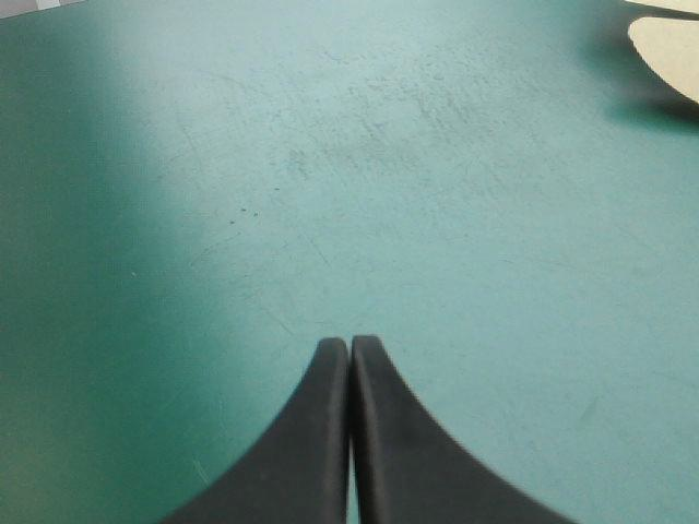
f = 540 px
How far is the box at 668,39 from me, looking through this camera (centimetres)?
Its depth is about 41.8 centimetres.

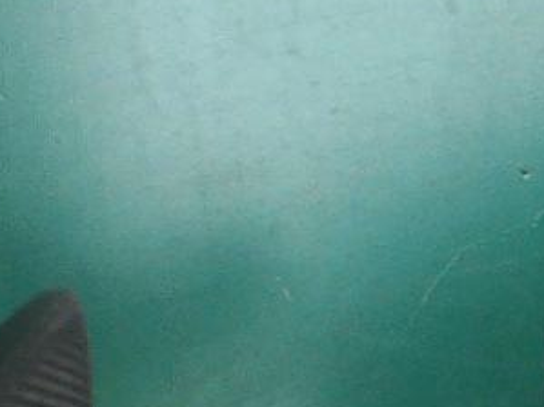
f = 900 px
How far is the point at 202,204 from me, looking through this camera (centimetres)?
Its depth is about 21.9 centimetres.

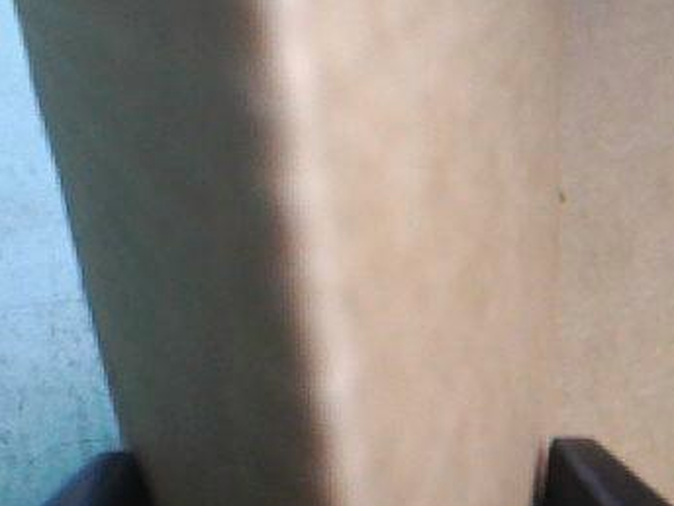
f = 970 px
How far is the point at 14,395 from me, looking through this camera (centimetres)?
Its depth is about 34.5 centimetres.

